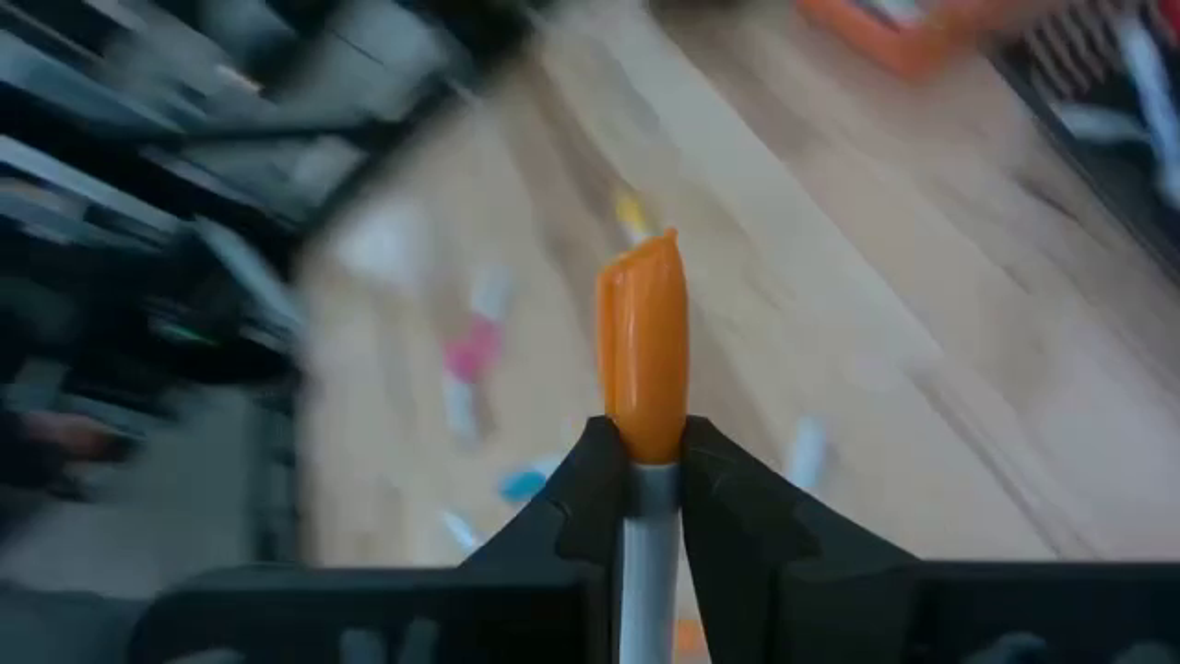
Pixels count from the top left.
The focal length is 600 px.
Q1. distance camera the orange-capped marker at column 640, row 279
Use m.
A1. 0.095 meters

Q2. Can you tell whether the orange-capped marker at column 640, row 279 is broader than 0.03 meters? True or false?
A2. false

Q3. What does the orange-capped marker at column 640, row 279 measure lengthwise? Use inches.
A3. 1.4 inches

